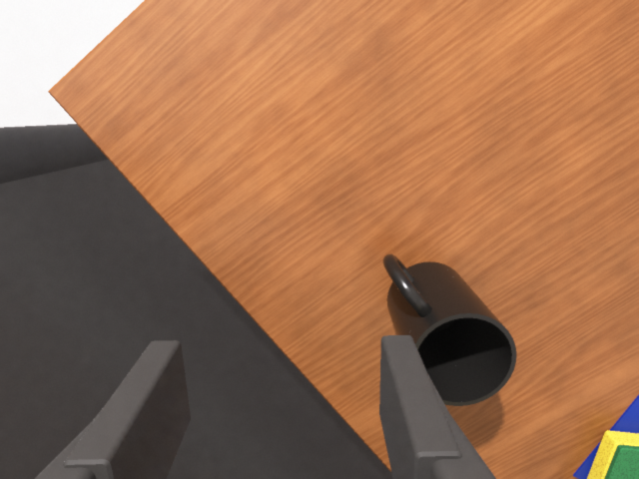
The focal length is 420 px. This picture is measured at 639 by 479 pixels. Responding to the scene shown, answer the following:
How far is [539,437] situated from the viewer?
407mm

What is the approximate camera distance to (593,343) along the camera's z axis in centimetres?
37.8

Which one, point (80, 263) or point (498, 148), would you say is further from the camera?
point (80, 263)

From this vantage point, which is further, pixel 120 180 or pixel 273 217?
pixel 120 180

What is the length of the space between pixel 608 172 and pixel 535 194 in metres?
0.058

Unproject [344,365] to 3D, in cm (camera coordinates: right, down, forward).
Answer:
(2.3, 11.4, 38.3)

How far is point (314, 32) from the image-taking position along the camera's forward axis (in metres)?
0.304

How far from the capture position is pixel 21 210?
393mm

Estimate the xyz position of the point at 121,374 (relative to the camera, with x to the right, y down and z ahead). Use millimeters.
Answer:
(-174, 119, 372)

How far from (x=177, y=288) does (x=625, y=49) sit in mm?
505

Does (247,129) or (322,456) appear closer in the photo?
(247,129)

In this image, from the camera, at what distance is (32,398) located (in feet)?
0.958

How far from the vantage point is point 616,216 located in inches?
13.54

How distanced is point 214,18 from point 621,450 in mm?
496

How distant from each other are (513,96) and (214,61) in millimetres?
224

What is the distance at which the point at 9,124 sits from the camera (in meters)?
0.899

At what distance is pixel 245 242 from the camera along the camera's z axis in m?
0.349
